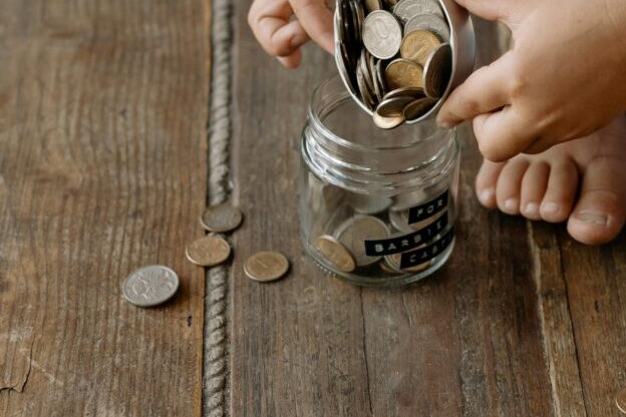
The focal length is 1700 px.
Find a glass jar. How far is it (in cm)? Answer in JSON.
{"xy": [376, 192], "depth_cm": 72.0}
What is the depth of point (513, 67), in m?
0.657
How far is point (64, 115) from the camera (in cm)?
79.7
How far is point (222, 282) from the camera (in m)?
0.732
